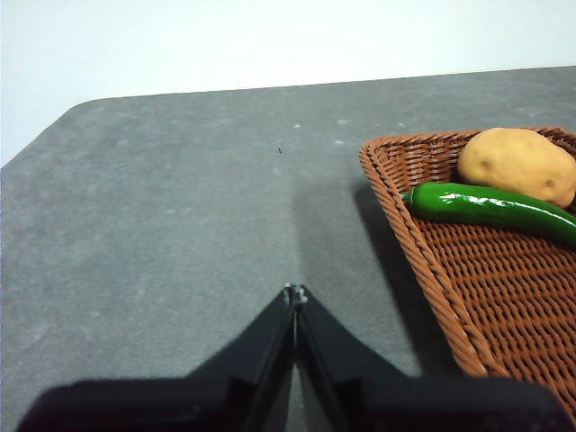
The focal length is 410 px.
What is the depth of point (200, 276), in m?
0.317
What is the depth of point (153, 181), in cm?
45.2
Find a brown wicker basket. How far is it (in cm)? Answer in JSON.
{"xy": [499, 287], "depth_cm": 27.4}
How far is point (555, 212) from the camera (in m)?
0.301
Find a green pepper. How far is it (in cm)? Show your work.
Position in the image: (459, 202)
Opposite edges: (488, 224), (495, 188)
Size in the image = sqrt((495 - 488)**2 + (224 - 188)**2) = 37 px
Real size ~ 2.9 cm
Depth = focal length * real size / size in the image = 410 * 2.9 / 37 = 32.1 cm
